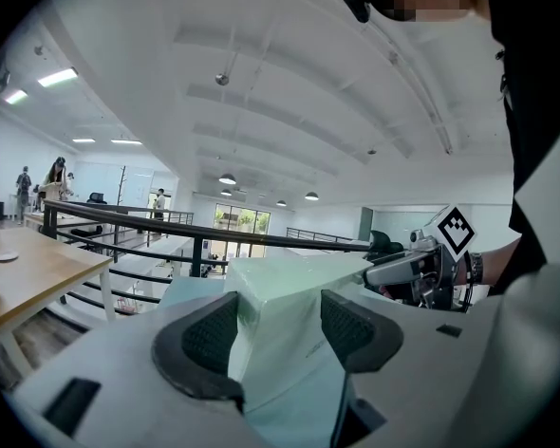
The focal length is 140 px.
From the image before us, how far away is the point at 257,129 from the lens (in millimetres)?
3649

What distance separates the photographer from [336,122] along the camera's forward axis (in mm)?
3003

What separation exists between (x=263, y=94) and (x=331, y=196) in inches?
186.01

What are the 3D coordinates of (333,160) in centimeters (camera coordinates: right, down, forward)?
(195.8, -231.6, 478.9)

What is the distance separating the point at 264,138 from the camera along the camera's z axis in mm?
4062

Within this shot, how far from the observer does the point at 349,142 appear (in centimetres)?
367.5

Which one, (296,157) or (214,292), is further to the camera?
(296,157)

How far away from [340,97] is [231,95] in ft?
7.636

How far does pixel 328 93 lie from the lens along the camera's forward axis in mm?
1935

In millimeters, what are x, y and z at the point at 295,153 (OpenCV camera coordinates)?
(552, -2517, 4746)

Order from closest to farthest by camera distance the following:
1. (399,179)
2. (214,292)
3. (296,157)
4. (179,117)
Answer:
1. (214,292)
2. (179,117)
3. (399,179)
4. (296,157)

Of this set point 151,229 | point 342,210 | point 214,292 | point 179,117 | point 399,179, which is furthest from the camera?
point 342,210

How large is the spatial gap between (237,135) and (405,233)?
6942mm

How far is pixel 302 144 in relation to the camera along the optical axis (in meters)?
4.159

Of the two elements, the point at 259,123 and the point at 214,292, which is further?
the point at 259,123

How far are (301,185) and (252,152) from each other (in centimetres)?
313.3

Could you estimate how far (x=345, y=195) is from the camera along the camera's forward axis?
5.376 meters

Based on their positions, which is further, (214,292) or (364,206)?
(364,206)

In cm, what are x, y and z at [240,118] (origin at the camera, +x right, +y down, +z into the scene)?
(-104.6, -279.8, 319.8)

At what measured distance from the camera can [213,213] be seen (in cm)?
634.7

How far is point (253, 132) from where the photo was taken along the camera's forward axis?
3.795m

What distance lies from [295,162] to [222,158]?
2.839 m

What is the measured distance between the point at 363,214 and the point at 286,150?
3.864m
